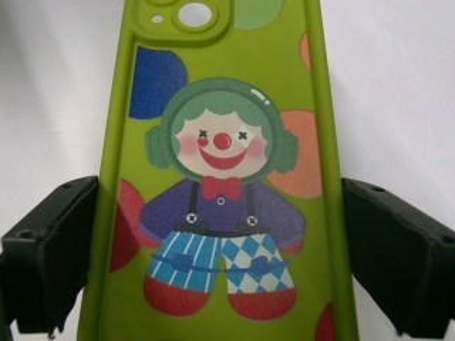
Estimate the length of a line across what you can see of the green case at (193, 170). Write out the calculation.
True size ≈ 6.4 cm
Edge pixels: (101, 170), (337, 170)
Size in pixels = 337 - 101 = 236 px
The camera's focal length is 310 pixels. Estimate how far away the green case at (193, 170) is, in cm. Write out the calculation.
Depth = focal length · true size / size in pixels = 310 · 6.4 / 236 = 8.4 cm
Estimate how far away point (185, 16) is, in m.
0.099
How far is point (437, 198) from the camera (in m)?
0.144
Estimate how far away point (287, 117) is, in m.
0.088
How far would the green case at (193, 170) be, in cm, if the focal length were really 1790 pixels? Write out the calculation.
Depth = focal length · true size / size in pixels = 1790 · 6.4 / 236 = 48.5 cm
